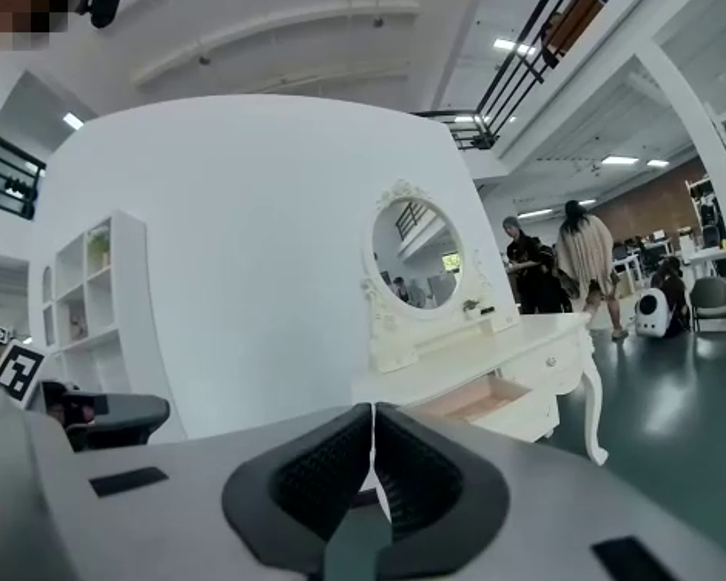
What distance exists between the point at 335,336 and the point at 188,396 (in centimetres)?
84.9

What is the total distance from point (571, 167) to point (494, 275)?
13.830 ft

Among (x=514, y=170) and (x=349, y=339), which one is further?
(x=514, y=170)

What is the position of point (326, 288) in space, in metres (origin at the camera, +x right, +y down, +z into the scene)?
(-0.177, -0.007, 1.101)

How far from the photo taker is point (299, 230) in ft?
3.69

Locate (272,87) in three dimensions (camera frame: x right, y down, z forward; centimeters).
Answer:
(-188.8, -405.9, 361.0)

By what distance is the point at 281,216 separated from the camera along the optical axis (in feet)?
3.70

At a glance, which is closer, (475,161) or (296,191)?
(296,191)

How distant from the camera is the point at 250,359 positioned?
1.04 metres

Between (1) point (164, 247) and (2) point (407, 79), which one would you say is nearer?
(1) point (164, 247)

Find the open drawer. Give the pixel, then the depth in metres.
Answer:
(492, 396), 0.679 metres

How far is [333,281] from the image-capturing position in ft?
3.63

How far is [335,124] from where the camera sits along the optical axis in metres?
1.22

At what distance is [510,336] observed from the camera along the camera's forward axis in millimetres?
840

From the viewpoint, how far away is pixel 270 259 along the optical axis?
110.0cm

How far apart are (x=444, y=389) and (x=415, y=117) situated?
5.073 feet

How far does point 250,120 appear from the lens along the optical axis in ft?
3.91

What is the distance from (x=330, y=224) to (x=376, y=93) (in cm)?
513.0
